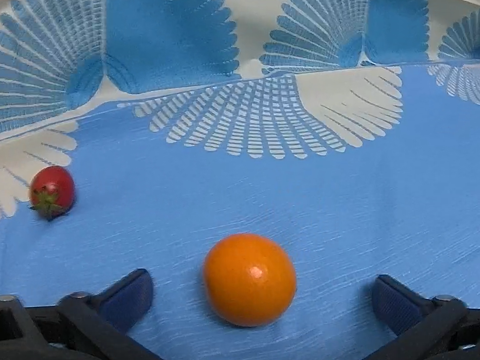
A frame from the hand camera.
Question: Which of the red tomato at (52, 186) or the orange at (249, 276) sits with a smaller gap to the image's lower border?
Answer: The orange.

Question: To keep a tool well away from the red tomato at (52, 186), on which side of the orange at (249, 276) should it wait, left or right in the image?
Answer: Right.

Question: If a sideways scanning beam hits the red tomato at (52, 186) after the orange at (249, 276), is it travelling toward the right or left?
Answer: Left.

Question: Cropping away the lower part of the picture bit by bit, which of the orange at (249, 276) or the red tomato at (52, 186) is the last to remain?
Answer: The red tomato.

